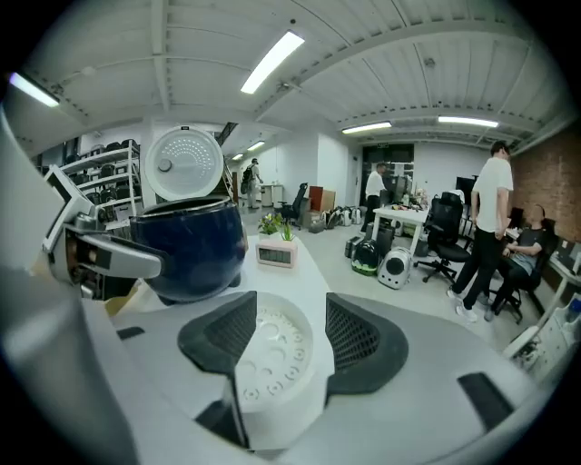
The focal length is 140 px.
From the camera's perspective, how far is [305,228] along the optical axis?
10.678ft

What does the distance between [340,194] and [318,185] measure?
1071mm

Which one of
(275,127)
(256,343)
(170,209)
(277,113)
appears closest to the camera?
(256,343)

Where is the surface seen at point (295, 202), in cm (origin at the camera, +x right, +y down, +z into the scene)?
(12.7, -53.9, 309.9)

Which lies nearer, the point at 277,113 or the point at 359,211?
the point at 277,113

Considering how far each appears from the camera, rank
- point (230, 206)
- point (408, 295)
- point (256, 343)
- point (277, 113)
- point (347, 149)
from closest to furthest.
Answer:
point (256, 343) → point (230, 206) → point (408, 295) → point (277, 113) → point (347, 149)

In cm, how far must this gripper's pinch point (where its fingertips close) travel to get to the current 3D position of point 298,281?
27.5

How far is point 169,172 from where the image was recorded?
0.344 meters

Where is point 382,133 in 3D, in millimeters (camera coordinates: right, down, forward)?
(2703, -2700, 3089)

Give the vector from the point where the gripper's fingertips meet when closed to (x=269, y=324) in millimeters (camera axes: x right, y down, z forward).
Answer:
(-32, 133, 119)

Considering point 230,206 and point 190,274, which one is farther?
point 230,206

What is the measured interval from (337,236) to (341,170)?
222.6 centimetres

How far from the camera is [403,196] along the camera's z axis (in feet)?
6.542

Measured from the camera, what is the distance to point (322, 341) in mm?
196

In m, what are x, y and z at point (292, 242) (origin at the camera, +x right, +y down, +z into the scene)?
(0.009, 0.053, 0.434)

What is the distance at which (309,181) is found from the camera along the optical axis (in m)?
3.493

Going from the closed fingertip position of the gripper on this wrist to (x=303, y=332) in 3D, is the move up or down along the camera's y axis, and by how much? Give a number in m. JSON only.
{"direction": "down", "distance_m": 0.129}

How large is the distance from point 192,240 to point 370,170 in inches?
211.80

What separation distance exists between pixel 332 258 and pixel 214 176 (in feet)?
6.095

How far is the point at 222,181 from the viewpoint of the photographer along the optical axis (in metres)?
5.707

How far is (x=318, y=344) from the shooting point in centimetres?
19.0

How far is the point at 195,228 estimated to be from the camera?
0.210 m

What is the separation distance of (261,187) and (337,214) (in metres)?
2.782

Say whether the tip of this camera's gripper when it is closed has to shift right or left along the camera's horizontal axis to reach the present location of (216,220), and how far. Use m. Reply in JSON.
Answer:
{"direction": "left", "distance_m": 0.132}

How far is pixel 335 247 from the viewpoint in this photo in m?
2.266

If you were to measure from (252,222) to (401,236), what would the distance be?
3.725 m
